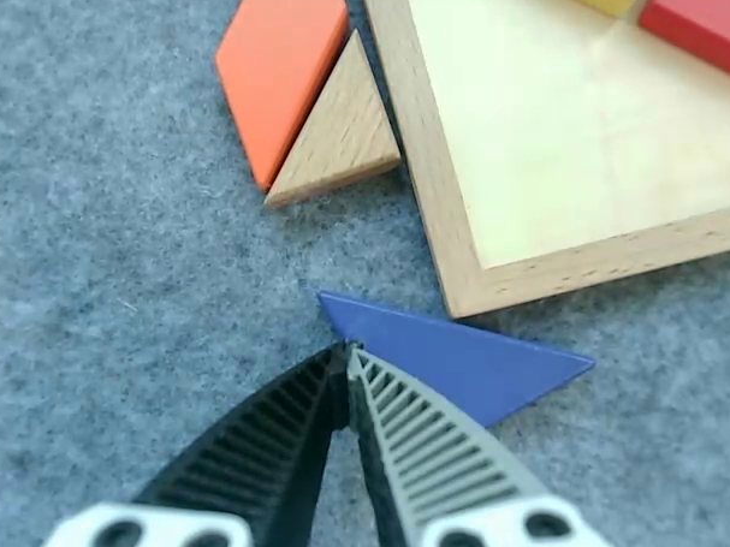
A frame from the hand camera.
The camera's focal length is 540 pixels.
Given point 522,491 and the blue triangle seen at 466,356, return the one farther from the camera.
blue triangle seen at 466,356
Not the pixel distance, the real one: how far is the blue triangle seen at 466,356 from the tray seen at 432,170? Answer in millimetres. Leave out the unit.
43
Not the pixel distance, the real one: how far is point 522,491 from point 693,61? Answer in millimetres. Leave out the unit.
112
From the camera, how far is the tray seen at 432,170? Answer in millimetres. Leave out the unit.
126
So how far away from us is point 124,88 in this picture? Answer in millimetres. Leave out the unit.
141
dist point 206,301 to point 117,185? Answer in millimetres. Leave out the unit.
38
Can you tell how far point 117,185 is from the camera? Answer in millimetres. Leave out the unit.
139
Q: distance between point 36,230 and point 124,88? Answer in millimetres. Leave out the unit.
42
